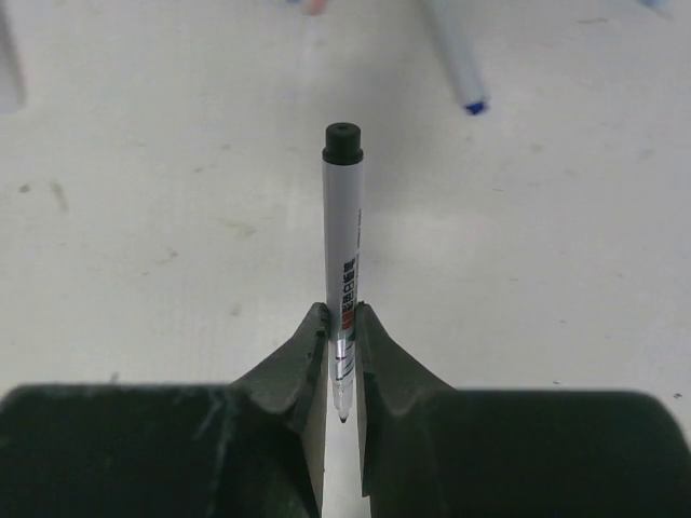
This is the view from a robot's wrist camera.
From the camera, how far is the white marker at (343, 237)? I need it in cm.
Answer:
12.0 cm
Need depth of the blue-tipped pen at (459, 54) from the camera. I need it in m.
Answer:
0.149 m
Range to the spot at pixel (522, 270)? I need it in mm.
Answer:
195 mm
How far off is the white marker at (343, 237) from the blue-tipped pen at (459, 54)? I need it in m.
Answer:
0.084 m
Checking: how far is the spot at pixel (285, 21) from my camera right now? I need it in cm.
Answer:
15.1 cm
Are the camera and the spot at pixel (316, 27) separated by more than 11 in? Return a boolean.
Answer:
false
